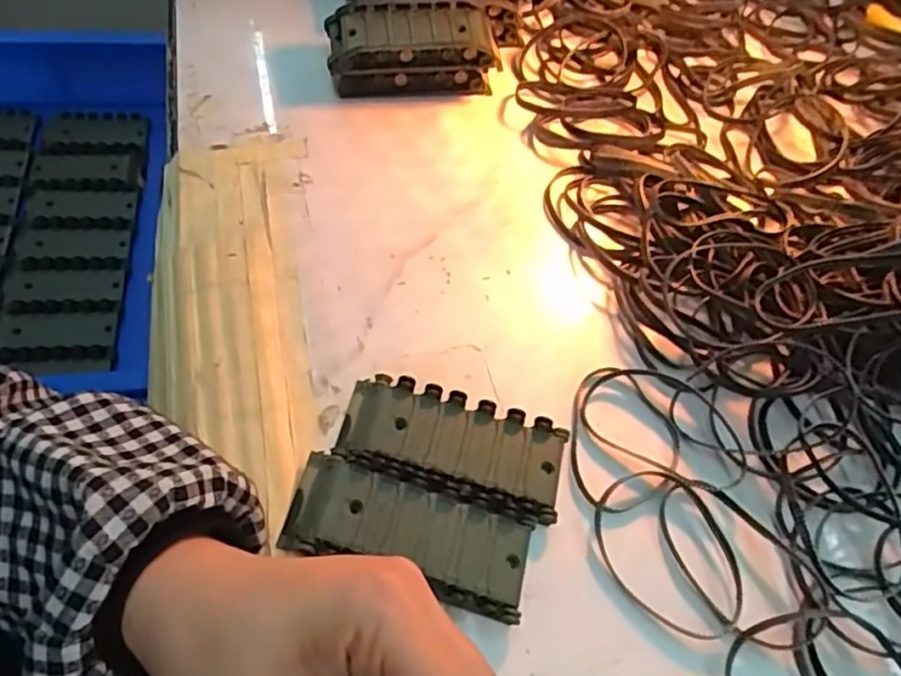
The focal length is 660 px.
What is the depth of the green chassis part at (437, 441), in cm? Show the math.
Endpoints: (348, 405), (559, 478)
Actual size: about 9.8 cm
Size in the image = sqrt((559 - 348)^2 + (478 - 405)^2) = 223 px
Distance = focal length * actual size / size in the image = 660 * 9.8 / 223 = 29.0 cm
